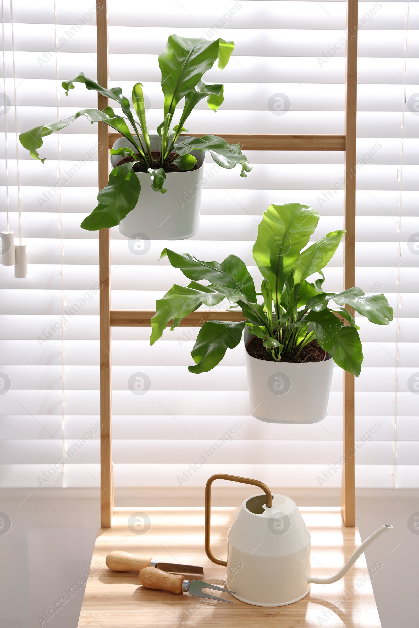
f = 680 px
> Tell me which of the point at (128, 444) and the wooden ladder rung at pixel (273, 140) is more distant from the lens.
point at (128, 444)
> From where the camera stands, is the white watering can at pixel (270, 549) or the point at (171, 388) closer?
white watering can at pixel (270, 549)
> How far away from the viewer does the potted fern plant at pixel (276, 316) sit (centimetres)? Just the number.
110.6
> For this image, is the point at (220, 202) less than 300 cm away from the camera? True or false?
true
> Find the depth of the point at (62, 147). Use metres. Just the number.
1.365
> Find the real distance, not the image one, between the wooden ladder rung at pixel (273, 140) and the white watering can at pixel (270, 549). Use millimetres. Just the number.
700
